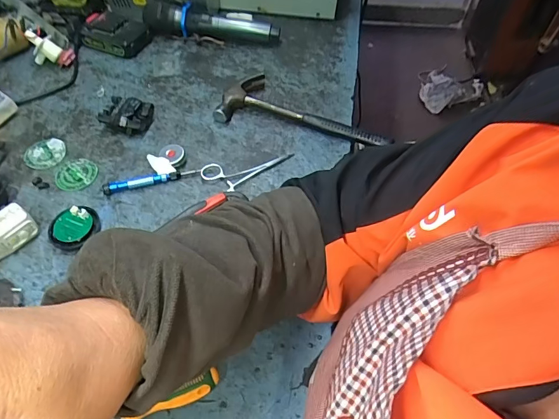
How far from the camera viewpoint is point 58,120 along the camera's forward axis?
1.920 ft

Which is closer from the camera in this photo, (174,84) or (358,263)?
(358,263)

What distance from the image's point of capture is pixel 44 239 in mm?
465

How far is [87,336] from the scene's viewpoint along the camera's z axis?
0.185 metres

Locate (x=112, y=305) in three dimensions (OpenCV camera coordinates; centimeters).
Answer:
(-9.0, 5.2, 21.4)

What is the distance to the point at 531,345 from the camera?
182mm

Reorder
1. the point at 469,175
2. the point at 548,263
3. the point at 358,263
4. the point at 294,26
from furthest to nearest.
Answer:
the point at 294,26
the point at 358,263
the point at 469,175
the point at 548,263

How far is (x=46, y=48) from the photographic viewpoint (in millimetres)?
653

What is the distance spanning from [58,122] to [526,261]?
602 mm

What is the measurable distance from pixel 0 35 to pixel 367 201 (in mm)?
675

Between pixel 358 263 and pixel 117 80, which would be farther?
pixel 117 80

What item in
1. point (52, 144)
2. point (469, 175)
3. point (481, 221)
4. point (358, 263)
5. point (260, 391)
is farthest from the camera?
point (52, 144)

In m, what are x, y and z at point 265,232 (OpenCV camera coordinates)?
(-0.011, 0.017, 0.307)

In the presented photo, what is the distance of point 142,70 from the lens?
2.198ft

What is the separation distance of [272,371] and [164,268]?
0.217m

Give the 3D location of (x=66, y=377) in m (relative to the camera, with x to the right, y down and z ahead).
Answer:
(-0.089, 0.070, 0.166)

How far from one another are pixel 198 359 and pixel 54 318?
0.270ft

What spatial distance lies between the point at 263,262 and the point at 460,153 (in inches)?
5.79

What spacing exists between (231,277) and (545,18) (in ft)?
7.140

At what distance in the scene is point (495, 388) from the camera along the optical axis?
18.6cm

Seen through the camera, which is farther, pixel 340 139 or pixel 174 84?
pixel 174 84

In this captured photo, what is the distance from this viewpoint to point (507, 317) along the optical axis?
0.194 metres

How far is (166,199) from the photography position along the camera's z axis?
1.651 ft
